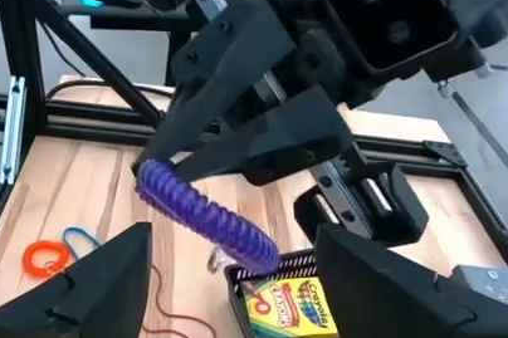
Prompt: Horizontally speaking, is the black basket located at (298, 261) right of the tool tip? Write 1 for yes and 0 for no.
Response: 1

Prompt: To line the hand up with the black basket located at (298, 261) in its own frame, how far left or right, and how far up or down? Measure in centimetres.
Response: Move the gripper 11.2 cm right and 22.5 cm down.

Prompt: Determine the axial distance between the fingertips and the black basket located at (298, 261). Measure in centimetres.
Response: Around 33.0 cm forward.

